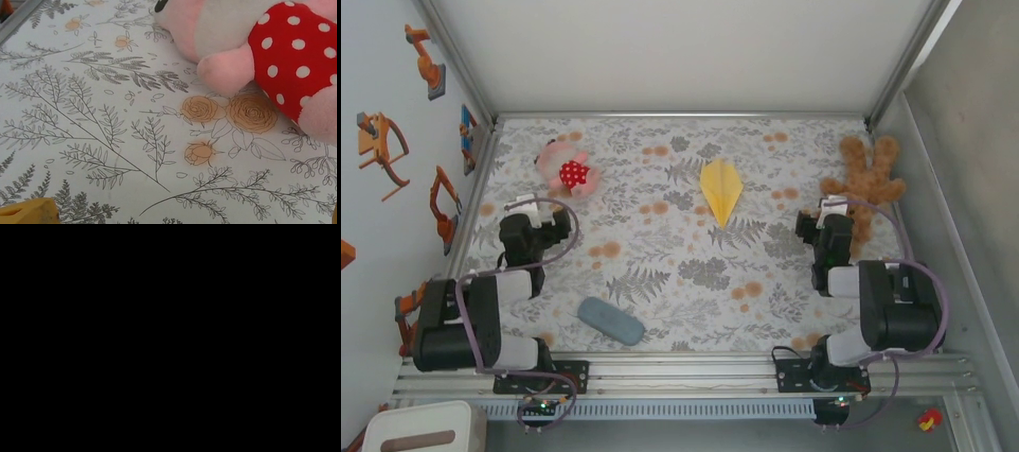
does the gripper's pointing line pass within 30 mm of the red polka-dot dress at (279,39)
no
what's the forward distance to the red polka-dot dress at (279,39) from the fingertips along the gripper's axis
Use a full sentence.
Along where the gripper points, the separation between its tips and the red polka-dot dress at (279,39) is 122 mm.
